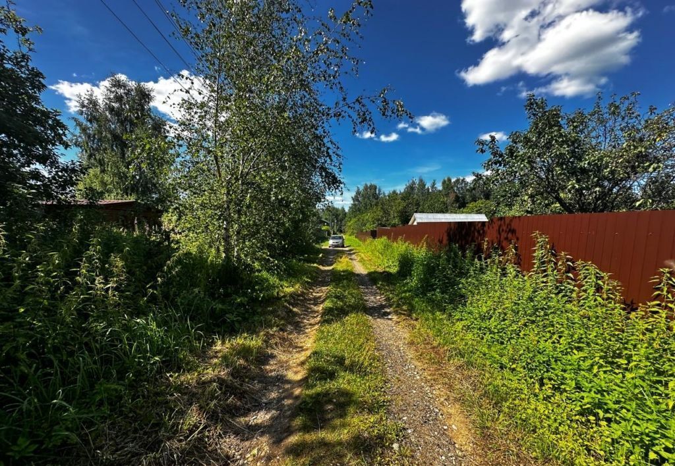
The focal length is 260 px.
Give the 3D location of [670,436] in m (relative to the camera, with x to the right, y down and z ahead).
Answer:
(2.33, 1.43, 1.83)

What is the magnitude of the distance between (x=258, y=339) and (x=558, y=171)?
868 centimetres

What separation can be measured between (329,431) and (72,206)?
19.2ft

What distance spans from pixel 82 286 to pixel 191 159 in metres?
4.01

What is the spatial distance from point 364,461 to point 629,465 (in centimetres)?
196

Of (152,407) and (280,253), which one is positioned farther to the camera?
(280,253)

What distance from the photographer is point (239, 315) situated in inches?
195

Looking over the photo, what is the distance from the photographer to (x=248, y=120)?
5.85 metres

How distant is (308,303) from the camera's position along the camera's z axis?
7047 millimetres

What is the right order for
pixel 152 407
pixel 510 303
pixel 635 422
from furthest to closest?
1. pixel 510 303
2. pixel 152 407
3. pixel 635 422

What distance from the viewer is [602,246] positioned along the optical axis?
12.0ft

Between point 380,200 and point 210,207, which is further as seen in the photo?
point 380,200

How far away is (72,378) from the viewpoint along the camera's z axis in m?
2.43

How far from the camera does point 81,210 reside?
178 inches

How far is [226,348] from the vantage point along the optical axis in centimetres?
383

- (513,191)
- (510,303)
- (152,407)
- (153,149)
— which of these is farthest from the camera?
(513,191)

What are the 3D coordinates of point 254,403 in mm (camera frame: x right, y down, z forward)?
(-954, 1972, 3023)

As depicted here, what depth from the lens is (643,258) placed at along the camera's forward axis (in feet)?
10.5

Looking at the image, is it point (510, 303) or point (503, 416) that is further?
point (510, 303)

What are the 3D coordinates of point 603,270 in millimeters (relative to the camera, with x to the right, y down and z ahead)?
(3662, 513, 3611)

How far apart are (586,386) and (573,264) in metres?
2.23

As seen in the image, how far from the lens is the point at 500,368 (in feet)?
11.1

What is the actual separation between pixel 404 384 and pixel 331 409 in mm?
1050
